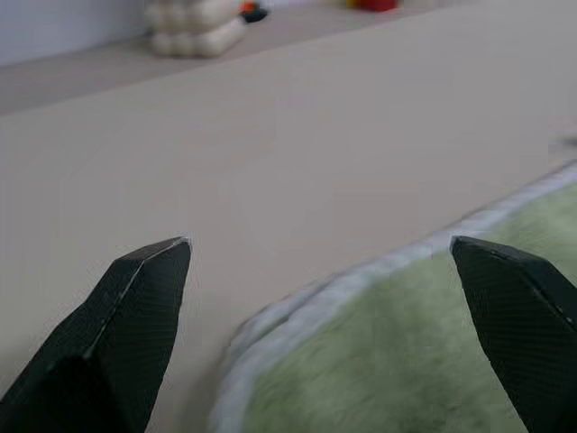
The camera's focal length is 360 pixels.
**Does the gap between the lens and pixel 298,287 exceed 7 cm? Yes or no?**
yes

**depth from camera for pixel 348,330
(in cm)**
12.2

**Estimate depth: pixel 261,389. (in cm)**
10.8

**Which one is farther, camera-wise: pixel 466,269 or pixel 315,341?**
pixel 315,341

**Depth comparison between pixel 371,18 and pixel 435,375: which is farther?**
pixel 371,18

**need distance pixel 348,330 to pixel 435,375
(in cm)**
3.0

